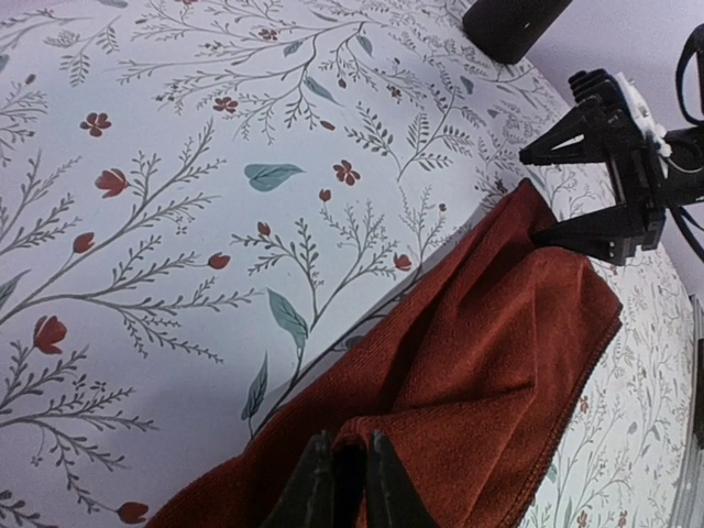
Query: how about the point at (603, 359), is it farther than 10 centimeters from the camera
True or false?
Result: True
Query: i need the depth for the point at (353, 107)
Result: 24 centimeters
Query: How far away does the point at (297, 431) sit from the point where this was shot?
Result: 13 centimeters
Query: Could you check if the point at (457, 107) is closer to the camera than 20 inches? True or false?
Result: True
